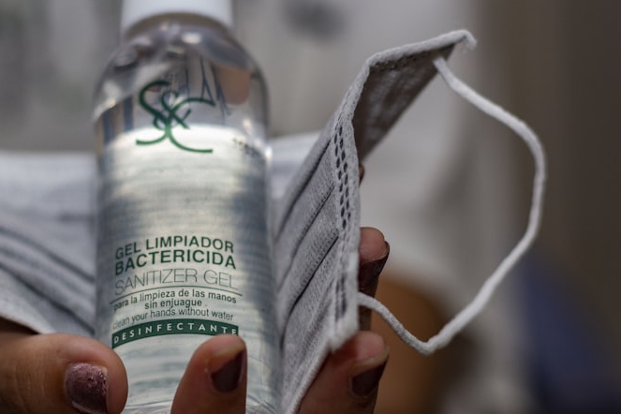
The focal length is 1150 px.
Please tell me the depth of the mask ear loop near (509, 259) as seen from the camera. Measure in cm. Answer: 24.1 centimeters
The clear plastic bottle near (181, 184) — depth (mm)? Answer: 241 millimeters
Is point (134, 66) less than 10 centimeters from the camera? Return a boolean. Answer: False
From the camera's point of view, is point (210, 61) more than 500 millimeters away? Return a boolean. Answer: False
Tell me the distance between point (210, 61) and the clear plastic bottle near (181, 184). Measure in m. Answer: 0.036 meters
